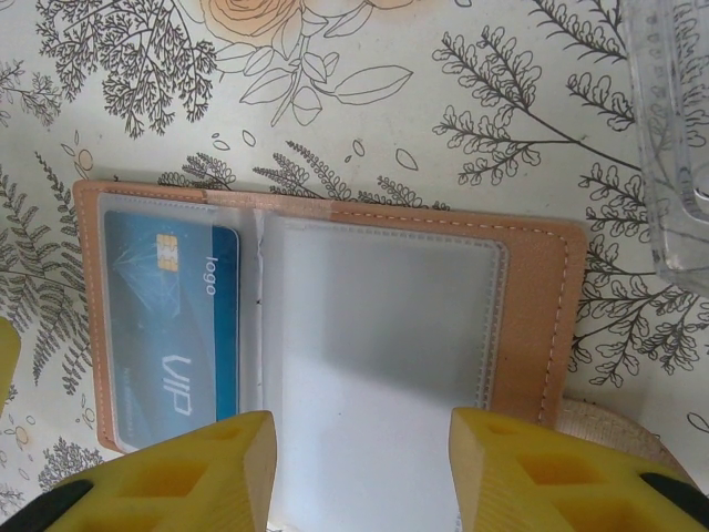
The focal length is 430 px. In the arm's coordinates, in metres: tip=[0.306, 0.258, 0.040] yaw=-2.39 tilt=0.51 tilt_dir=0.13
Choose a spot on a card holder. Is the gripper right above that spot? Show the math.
Card holder: pixel (388, 316)
Going straight down, the gripper lands at: (401, 384)
Error right in the picture ≈ -0.004 m
Error up in the picture ≈ 0.019 m
Picture right, in the arm's axes = (cos(yaw), sin(yaw)) = (cos(-2.39), sin(-2.39)) = (-0.731, -0.683)
Picture up, in the arm's axes = (-sin(yaw), cos(yaw)) = (0.683, -0.731)
Move = error right × picture right + error up × picture up = -0.004 × (-0.731, -0.683) + 0.019 × (0.683, -0.731) = (0.016, -0.011) m
New position = tip + move = (0.306, 0.258) + (0.016, -0.011) = (0.322, 0.247) m
Distance to move = √(0.016² + (-0.011)²) = 0.019 m
Lined up (within 0.02 m)? 0.019 < 0.02, so yes
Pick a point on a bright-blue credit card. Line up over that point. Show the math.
Bright-blue credit card: pixel (171, 268)
Going straight down, the gripper lands at: (401, 384)
Error right in the picture ≈ -0.071 m
Error up in the picture ≈ 0.029 m
Picture right, in the arm's axes = (cos(yaw), sin(yaw)) = (cos(-2.39), sin(-2.39)) = (-0.731, -0.683)
Picture up, in the arm's axes = (-sin(yaw), cos(yaw)) = (0.683, -0.731)
Move = error right × picture right + error up × picture up = -0.071 × (-0.731, -0.683) + 0.029 × (0.683, -0.731) = (0.072, 0.027) m
New position = tip + move = (0.306, 0.258) + (0.072, 0.027) = (0.378, 0.285) m
Distance to move = √(0.072² + 0.027²) = 0.077 m
Already lined up (within 0.02 m)? 0.077 ≥ 0.02, so no
